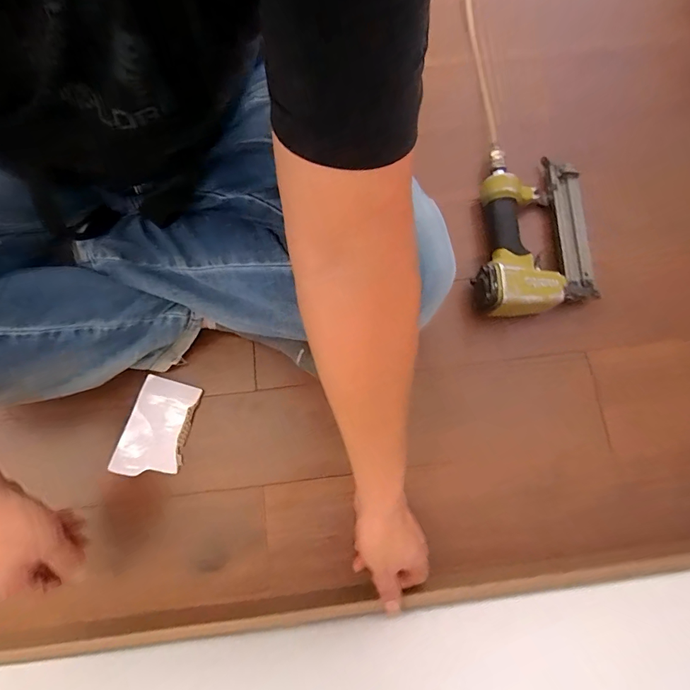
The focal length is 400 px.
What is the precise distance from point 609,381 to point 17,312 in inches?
34.82

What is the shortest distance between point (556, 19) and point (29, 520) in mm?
1356

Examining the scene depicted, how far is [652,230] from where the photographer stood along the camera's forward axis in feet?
2.438

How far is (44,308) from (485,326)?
0.528 m

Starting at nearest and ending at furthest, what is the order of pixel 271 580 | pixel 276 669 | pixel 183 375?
pixel 271 580, pixel 183 375, pixel 276 669

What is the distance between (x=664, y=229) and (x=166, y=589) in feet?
3.192

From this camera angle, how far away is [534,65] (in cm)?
98.5

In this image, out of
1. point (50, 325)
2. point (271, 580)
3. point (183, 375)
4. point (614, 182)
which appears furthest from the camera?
point (614, 182)

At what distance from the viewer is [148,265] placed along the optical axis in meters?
0.454

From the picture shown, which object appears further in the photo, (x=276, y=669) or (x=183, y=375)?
(x=276, y=669)

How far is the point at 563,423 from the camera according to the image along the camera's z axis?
51.7cm

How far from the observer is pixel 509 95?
1036mm

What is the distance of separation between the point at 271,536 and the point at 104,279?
36.9 centimetres

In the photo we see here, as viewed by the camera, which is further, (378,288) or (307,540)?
(307,540)

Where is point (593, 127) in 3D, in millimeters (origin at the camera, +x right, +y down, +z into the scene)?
(560, -490, 894)

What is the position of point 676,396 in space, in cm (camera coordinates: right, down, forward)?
(51.6, 8.0, 61.8)

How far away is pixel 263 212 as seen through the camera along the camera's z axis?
378mm

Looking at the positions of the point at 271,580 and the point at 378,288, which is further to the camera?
the point at 271,580

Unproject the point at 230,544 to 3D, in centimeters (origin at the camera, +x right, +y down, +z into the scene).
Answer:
(-14.5, 25.2, 50.1)

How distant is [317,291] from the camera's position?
0.299 meters

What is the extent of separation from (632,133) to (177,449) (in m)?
1.026

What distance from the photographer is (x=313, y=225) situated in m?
0.264

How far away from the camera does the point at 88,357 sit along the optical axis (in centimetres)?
46.5
